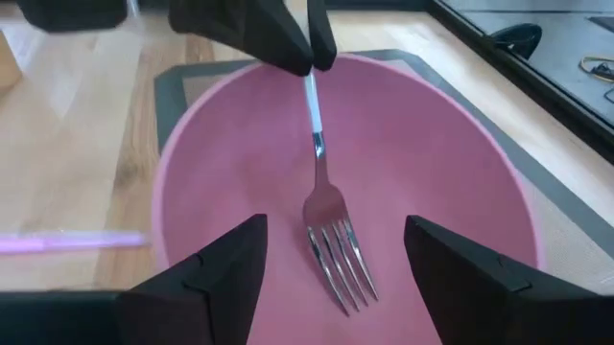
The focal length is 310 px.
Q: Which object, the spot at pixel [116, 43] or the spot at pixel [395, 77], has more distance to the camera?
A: the spot at pixel [116, 43]
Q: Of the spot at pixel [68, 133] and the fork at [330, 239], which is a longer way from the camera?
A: the spot at pixel [68, 133]
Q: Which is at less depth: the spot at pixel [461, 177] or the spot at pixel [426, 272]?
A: the spot at pixel [426, 272]
